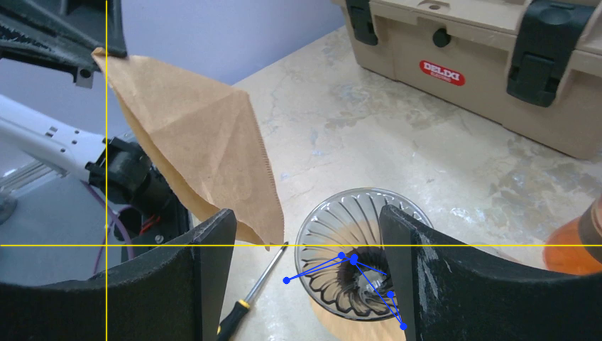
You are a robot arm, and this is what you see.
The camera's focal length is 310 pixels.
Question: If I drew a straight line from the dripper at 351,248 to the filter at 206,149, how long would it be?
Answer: Somewhere around 19.0 cm.

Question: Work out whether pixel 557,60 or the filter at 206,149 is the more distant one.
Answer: Pixel 557,60 is deeper.

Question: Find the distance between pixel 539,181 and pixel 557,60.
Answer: Looks like 16.4 cm.

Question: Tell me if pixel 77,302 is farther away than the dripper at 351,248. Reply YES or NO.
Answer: NO

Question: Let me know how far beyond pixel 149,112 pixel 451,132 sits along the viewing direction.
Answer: Something like 33.9 cm.

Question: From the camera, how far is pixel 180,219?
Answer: It's 53.3 cm away.

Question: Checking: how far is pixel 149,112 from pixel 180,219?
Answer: 44.0 cm or so.

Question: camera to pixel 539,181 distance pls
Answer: It's roughly 38.9 cm from the lens.

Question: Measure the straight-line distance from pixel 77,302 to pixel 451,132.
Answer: I get 50.2 cm.

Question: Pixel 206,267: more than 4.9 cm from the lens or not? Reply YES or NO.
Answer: YES

